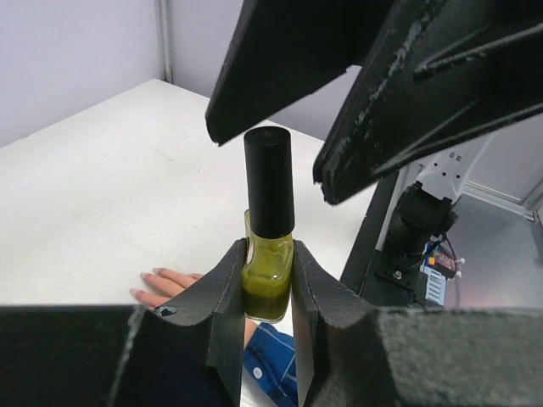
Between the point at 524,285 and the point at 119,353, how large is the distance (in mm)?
736

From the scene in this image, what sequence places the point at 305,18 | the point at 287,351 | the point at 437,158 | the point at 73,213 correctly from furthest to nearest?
1. the point at 73,213
2. the point at 437,158
3. the point at 287,351
4. the point at 305,18

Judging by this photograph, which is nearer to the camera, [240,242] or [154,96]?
[240,242]

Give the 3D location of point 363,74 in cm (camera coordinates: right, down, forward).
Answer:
(2.1, -3.1, 7.6)

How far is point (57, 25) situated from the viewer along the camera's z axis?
0.664 metres

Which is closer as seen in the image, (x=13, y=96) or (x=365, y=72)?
(x=365, y=72)

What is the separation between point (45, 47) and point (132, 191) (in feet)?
1.157

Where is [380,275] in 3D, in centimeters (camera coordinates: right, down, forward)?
(17.7, 11.2, 55.0)

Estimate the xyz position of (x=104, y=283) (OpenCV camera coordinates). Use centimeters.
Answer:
(-24.3, 10.8, 47.6)

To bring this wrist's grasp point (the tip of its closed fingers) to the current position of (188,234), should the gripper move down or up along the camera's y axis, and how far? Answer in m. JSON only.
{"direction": "down", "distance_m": 0.026}

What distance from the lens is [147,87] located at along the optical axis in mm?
916

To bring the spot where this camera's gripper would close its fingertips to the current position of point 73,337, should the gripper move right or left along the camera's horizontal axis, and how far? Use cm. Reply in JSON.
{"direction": "left", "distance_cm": 1.8}

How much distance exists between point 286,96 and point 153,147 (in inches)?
25.68

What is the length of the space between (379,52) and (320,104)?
2.641ft

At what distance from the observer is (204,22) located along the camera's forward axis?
0.847m

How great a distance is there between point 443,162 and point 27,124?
0.793 metres

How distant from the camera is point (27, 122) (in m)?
0.685

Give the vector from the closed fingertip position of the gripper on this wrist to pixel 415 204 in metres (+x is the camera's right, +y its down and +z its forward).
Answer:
(0.222, -0.023, 0.365)

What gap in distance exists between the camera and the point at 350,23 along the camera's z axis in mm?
133

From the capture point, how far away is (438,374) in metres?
0.030

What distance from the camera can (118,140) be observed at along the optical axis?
28.54 inches

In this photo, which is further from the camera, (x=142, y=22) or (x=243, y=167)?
(x=142, y=22)

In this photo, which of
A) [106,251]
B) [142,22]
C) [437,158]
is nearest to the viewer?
[437,158]

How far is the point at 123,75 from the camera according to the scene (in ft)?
2.820

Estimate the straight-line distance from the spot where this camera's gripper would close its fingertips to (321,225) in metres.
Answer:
0.484

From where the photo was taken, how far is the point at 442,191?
0.485m

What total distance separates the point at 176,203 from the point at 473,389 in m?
0.616
